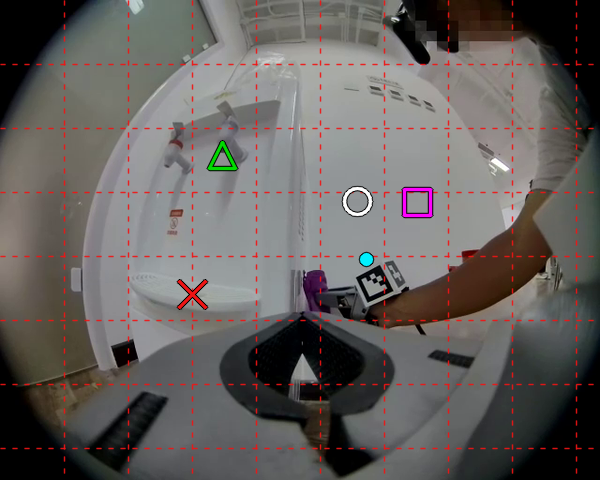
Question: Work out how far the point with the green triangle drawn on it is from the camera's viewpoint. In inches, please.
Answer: 8.1

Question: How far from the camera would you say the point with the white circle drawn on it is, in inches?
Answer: 17.5

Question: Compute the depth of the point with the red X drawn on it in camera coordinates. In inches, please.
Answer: 4.8

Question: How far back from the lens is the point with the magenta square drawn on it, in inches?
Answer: 16.9

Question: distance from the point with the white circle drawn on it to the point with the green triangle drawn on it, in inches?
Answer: 16.0

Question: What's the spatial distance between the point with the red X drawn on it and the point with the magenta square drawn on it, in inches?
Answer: 26.0

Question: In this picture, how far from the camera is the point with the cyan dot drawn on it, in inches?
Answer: 16.2

